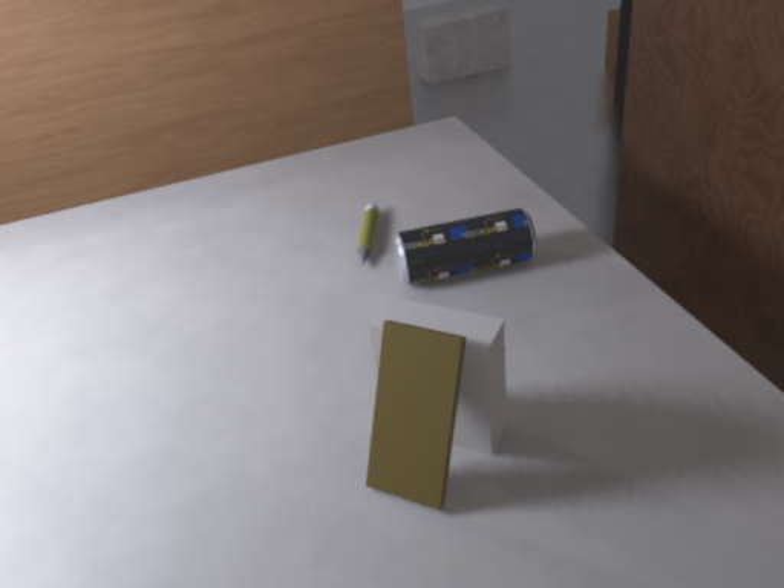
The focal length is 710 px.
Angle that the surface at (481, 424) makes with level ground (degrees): 90°
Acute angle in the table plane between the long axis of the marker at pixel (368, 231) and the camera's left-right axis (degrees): 86°
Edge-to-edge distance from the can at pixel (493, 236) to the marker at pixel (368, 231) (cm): 3.5 cm
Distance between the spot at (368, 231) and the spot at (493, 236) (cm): 15.3 cm
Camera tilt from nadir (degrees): 55°
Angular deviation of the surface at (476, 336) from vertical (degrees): 90°
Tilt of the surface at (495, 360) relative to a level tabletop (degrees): 90°
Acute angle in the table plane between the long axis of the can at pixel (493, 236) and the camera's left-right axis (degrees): 11°
